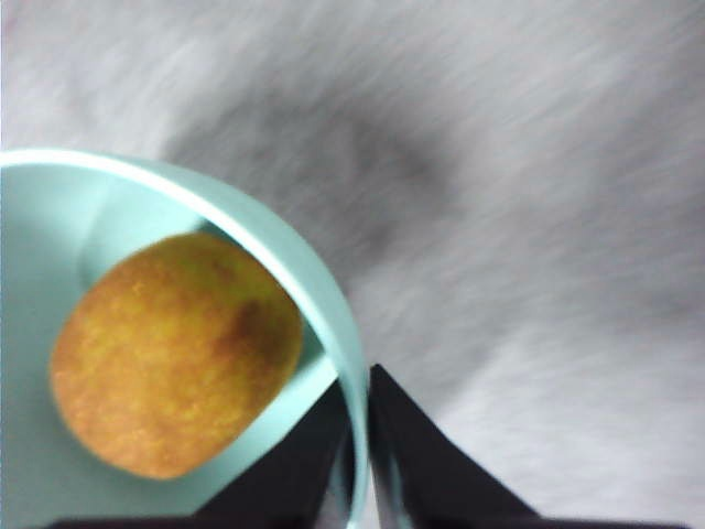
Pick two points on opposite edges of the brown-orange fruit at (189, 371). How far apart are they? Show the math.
True span ~ 5.1 cm
Opposite edges: (98, 281), (245, 427)
Span in pixels = sqrt((245 - 98)**2 + (427 - 281)**2) = 207 px
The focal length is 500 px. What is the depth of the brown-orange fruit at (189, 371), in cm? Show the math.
Depth = focal length * true span / span in pixels = 500 * 5.1 / 207 = 12.3 cm
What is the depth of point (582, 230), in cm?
13.0
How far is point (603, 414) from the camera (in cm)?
14.1
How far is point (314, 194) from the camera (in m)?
0.147
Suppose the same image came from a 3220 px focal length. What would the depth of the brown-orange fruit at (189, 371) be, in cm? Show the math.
Depth = focal length * true span / span in pixels = 3220 * 5.1 / 207 = 79.3 cm
